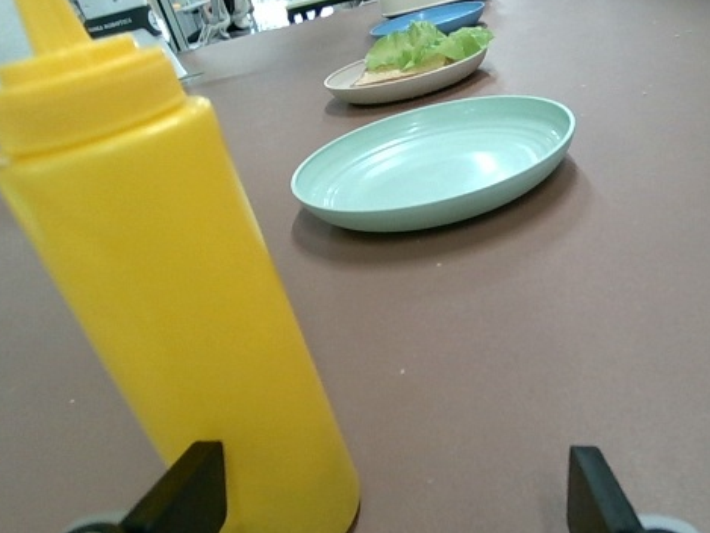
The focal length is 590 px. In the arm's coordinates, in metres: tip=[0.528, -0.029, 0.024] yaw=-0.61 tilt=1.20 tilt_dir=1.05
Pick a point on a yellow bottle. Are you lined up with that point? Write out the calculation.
Yellow bottle: at (112, 170)
Spot straight below the gripper: (428, 523)
Offset right in the picture ≈ -0.030 m
Offset up in the picture ≈ -0.010 m (measured in the arm's xy plane; from this camera angle, the point appears above the landing spot)
Picture right, in the arm's axes = (cos(yaw), sin(yaw)) = (cos(-0.61), sin(-0.61)) = (0.820, -0.573)
Picture up, in the arm's axes = (-sin(yaw), cos(yaw)) = (0.573, 0.820)
Move = offset right × picture right + offset up × picture up = -0.030 × (0.820, -0.573) + (-0.010) × (0.573, 0.820) = (-0.030, 0.009) m
New position = tip + move = (0.528, -0.029) + (-0.030, 0.009) = (0.498, -0.020) m
Distance to move = √((-0.030)² + 0.009²) = 0.031 m
Lined up (within 0.02 m)? 0.031 ≥ 0.02, so no
